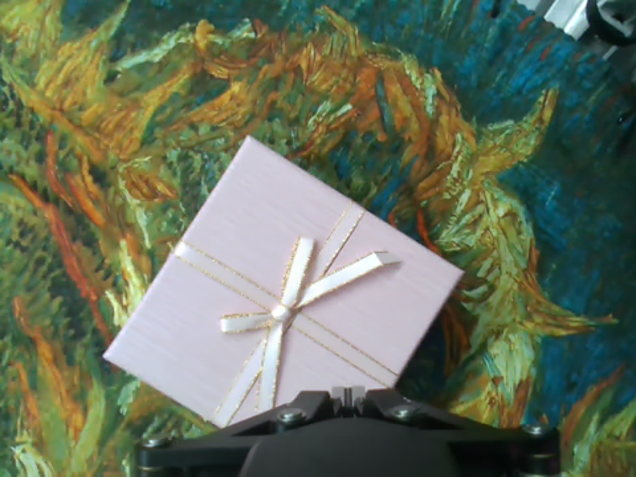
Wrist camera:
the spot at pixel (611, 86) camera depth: 42 centimetres.
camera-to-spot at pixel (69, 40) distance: 42 centimetres.
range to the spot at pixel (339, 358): 35 centimetres.
